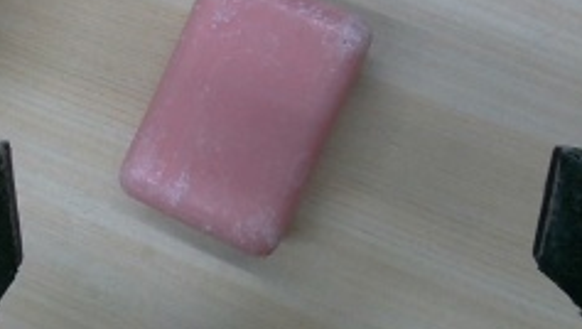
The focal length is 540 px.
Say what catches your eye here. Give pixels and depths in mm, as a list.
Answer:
- pink soap bar (244,104): 152 mm

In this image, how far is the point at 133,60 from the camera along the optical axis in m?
0.181

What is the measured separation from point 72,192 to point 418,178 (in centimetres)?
11.9

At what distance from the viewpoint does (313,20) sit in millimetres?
151

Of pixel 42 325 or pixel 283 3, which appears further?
pixel 42 325

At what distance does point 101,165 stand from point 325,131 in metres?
0.082

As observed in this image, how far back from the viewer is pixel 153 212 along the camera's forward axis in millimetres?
183

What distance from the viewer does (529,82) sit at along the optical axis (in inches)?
6.99

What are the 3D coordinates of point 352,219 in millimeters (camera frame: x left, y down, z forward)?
(-20, 18, 181)

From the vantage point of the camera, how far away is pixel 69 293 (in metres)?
0.185

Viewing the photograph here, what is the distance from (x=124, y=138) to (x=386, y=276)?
100mm

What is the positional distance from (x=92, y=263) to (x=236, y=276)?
5.2 cm

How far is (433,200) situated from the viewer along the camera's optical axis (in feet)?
0.590

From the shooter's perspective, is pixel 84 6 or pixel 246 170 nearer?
pixel 246 170

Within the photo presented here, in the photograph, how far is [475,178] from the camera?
0.588ft

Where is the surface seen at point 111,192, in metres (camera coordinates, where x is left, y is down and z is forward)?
(0.063, 0.010, 0.183)

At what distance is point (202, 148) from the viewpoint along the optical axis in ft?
0.502
